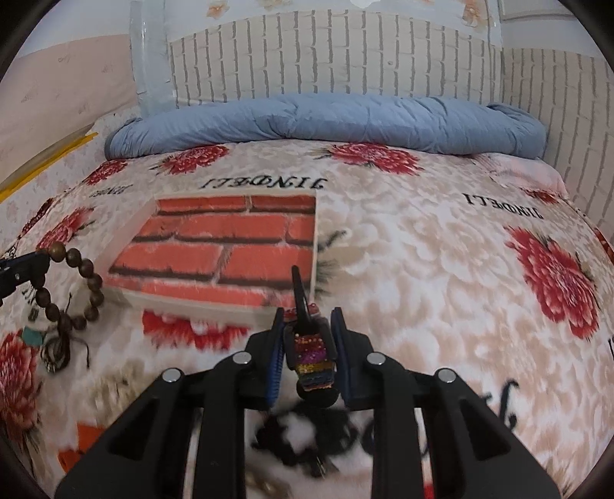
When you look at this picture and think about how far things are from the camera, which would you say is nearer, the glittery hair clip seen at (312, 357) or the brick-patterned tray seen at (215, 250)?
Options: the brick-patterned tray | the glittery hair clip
the glittery hair clip
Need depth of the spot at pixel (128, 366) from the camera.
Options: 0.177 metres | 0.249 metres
0.177 metres
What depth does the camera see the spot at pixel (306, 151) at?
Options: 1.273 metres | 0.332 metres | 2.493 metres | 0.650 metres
0.650 metres
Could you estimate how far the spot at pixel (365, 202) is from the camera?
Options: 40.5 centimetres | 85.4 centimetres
40.5 centimetres
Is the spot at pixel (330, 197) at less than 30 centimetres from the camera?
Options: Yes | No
No
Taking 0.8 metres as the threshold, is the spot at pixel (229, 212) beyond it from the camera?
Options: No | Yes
No
